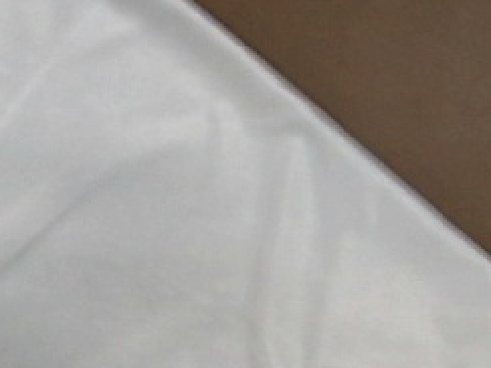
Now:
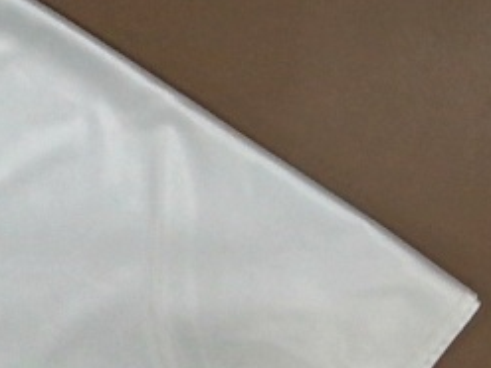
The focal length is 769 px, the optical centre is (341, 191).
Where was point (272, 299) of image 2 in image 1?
[380, 329]
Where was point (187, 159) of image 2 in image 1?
[311, 174]
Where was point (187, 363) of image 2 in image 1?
out of view
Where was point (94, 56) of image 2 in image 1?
[225, 51]
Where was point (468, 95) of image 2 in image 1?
out of view
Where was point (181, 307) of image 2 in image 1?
[283, 328]
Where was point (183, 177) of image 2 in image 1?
[304, 192]
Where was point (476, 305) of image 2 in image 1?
out of view
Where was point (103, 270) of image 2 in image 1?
[205, 280]
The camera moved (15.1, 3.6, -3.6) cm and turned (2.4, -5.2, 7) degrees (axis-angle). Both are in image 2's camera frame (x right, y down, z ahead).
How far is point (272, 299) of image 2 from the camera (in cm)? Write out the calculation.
Same point in image 1: (380, 329)
Lens distortion: small
With the camera's turn undone = (380, 329) rotated by (-2.4, 5.2, -7) degrees = (470, 354)
Parallax in x = 470 − 272 = 198 px
Pixels from centre = 470 − 341 = 129 px
Depth = (focal length × move right − pixels from centre × move ahead) / parallax = (769 × 15.1 − 129 × (-3.6)) / 198 = (11611.9 − (-464.4)) / 198 = 12076.3 / 198 = 61.0 cm
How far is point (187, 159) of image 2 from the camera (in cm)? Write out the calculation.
Same point in image 1: (311, 174)
Lens distortion: small
With the camera's turn undone = (311, 174) rotated by (-2.4, 5.2, -7) degrees = (381, 206)
Parallax in x = 381 − 187 = 194 px
Pixels from centre = 381 − 341 = 40 px
Depth = (focal length × move right − pixels from centre × move ahead) / parallax = (769 × 15.1 − 40 × (-3.6)) / 194 = (11611.9 − (-144)) / 194 = 11755.9 / 194 = 60.6 cm
